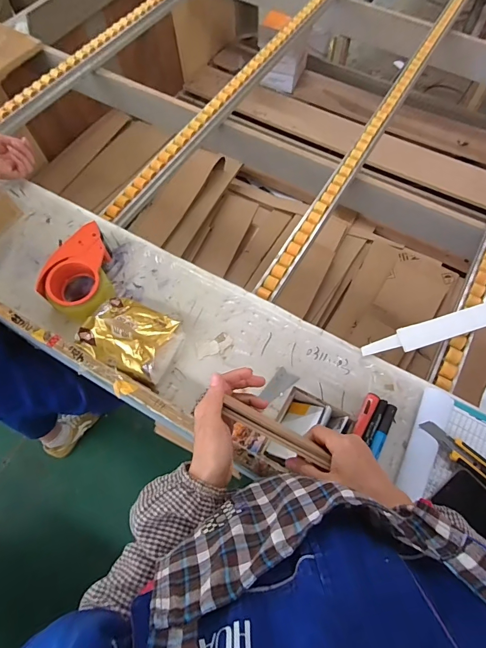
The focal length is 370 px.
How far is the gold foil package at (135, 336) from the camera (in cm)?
58.2
